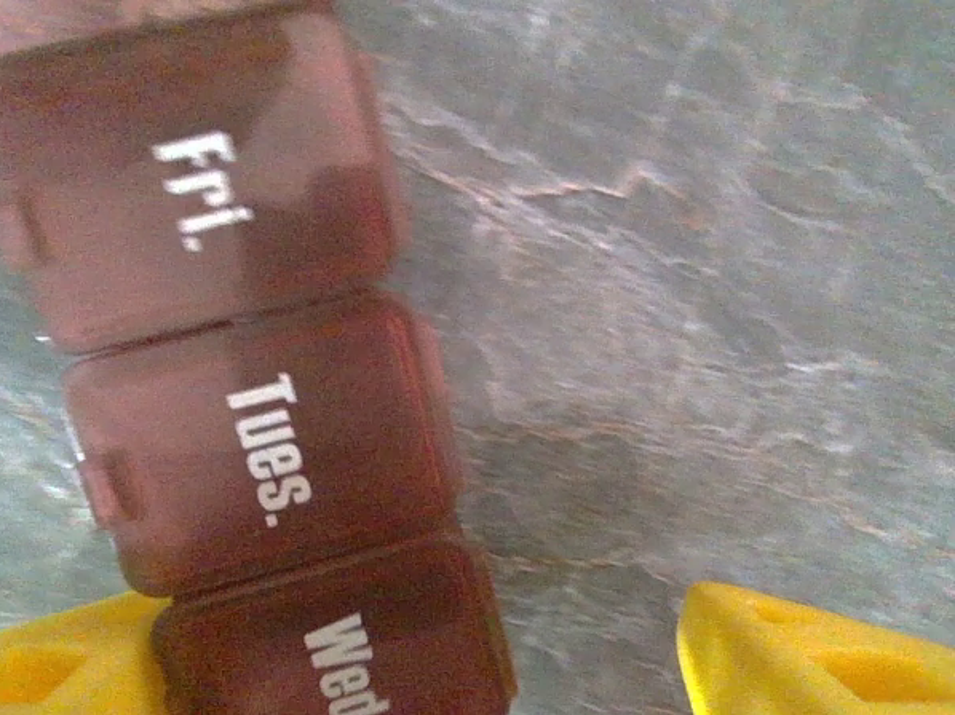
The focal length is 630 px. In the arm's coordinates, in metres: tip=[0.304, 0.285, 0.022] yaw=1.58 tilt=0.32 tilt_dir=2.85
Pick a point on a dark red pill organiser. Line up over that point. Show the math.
Dark red pill organiser: at (277, 463)
Where the gripper would land: (452, 612)
Gap right in the picture ≈ -0.022 m
Gap up in the picture ≈ 0.028 m
Picture right, in the arm's axes = (cos(yaw), sin(yaw)) = (cos(1.58), sin(1.58)) = (-0.009, 1.000)
Picture up, in the arm's axes = (-sin(yaw), cos(yaw)) = (-1.000, -0.009)
Move = gap right × picture right + gap up × picture up = -0.022 × (-0.009, 1.000) + 0.028 × (-1.000, -0.009) = (-0.028, -0.022) m
New position = tip + move = (0.304, 0.285) + (-0.028, -0.022) = (0.276, 0.263) m
Distance to move = √((-0.028)² + (-0.022)²) = 0.036 m
Lined up before the move (within 0.02 m)? 0.036 ≥ 0.02, so no
